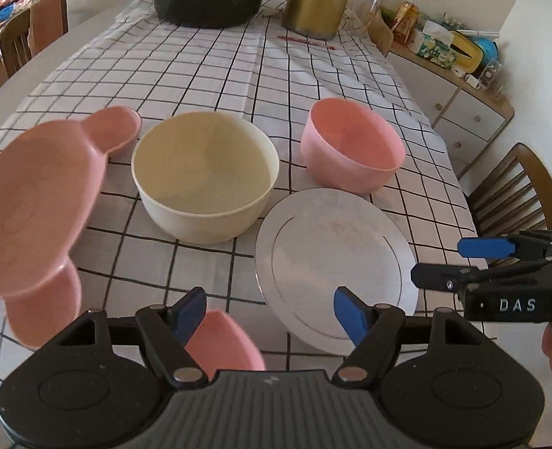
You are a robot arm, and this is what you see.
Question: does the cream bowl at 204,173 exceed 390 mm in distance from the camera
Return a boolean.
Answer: False

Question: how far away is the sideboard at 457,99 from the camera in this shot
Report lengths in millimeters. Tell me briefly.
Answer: Somewhere near 728 mm.

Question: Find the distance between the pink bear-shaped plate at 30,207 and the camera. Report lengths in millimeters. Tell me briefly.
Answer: About 192 mm from the camera.

